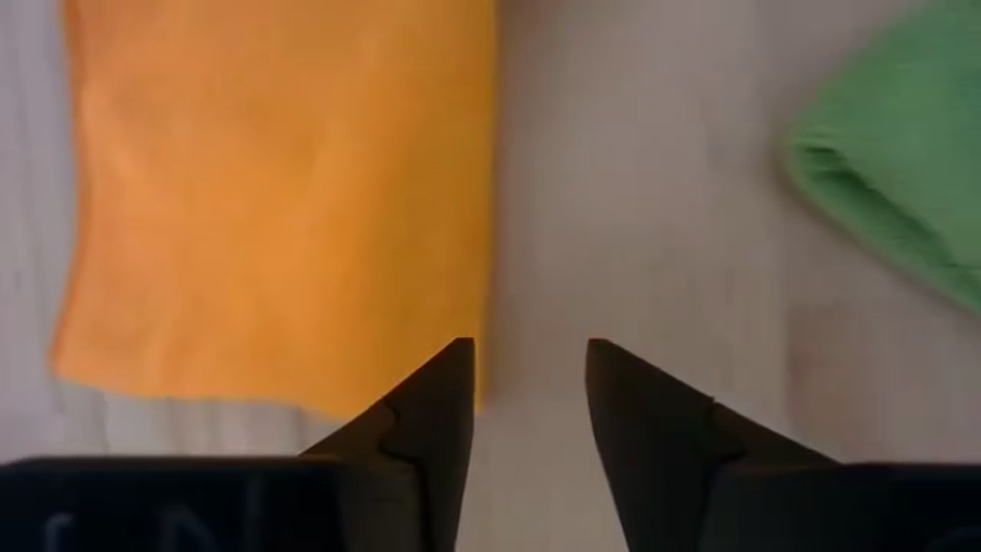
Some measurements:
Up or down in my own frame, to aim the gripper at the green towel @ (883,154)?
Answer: Move up.
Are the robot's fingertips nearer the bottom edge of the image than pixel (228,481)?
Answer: No.
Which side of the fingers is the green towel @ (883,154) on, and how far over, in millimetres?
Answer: Approximately 78 mm right.
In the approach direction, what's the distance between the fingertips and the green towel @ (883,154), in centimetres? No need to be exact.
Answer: Roughly 2 cm.
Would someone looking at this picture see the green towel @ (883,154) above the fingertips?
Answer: Yes.
